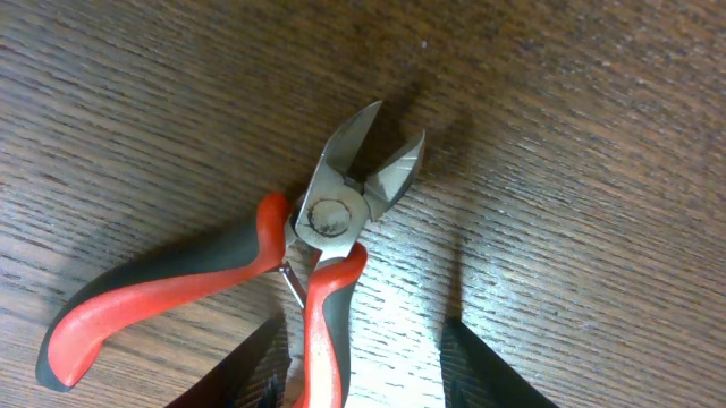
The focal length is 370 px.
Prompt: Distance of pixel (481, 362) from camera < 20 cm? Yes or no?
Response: Yes

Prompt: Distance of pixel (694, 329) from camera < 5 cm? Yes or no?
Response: No

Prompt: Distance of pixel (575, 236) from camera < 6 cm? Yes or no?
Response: No

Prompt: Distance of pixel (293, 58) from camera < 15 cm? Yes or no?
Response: Yes

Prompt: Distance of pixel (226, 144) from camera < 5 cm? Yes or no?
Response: No

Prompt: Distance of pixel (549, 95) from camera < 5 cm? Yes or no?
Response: No

